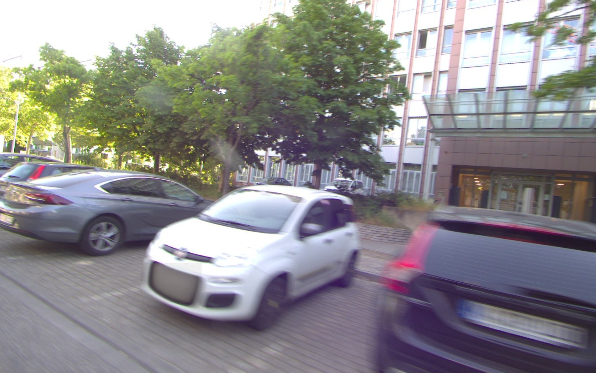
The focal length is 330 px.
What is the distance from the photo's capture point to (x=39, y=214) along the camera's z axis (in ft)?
16.2

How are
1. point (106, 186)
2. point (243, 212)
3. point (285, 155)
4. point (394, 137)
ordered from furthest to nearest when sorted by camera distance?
1. point (394, 137)
2. point (285, 155)
3. point (106, 186)
4. point (243, 212)

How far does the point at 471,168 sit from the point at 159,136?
17.6m

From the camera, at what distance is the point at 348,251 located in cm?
520

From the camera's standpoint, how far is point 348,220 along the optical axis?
5.30m

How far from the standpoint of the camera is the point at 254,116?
1131 cm

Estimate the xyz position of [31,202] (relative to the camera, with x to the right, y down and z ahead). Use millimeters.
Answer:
(-4178, 244, 5190)

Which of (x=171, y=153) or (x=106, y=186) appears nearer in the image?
(x=106, y=186)

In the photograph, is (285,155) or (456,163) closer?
(285,155)

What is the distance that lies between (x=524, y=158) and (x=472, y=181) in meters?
8.97

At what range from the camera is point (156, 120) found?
15.8m

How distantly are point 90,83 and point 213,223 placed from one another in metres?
19.1

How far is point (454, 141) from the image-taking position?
61.7 ft

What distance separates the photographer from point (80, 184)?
5532mm

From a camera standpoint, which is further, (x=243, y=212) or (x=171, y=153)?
(x=171, y=153)

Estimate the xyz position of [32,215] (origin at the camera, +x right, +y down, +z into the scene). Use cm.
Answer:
(-394, 42, 492)

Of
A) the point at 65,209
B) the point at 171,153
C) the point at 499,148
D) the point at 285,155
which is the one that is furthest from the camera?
the point at 171,153

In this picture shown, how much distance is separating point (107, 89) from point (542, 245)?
24253mm

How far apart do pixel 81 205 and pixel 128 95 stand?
16729 mm

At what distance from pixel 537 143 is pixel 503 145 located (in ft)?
4.93

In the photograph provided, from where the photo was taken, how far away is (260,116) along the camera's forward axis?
36.5 feet

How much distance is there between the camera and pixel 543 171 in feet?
55.3

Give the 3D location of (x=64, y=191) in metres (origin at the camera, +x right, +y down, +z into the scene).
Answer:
(-3.70, 0.08, 5.25)
